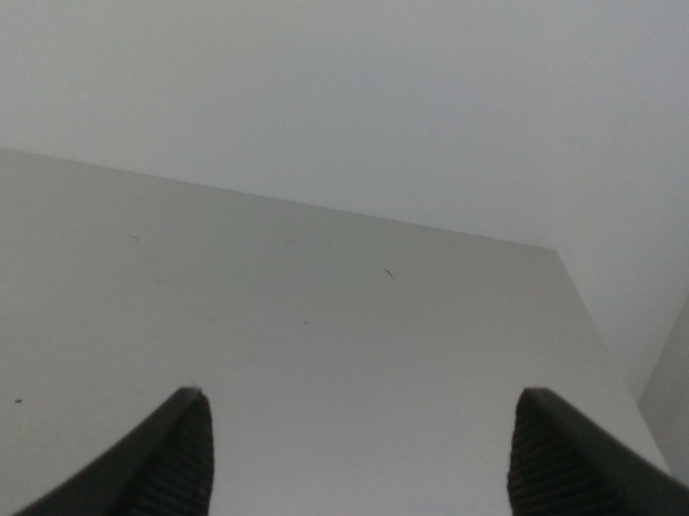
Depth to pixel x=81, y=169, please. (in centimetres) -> about 62 centimetres
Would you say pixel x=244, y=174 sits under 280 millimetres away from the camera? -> no
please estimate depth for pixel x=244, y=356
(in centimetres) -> about 39 centimetres
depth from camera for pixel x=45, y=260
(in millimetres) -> about 457 millimetres
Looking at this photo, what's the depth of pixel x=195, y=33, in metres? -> about 0.58 metres
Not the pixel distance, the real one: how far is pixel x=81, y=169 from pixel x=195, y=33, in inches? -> about 7 inches
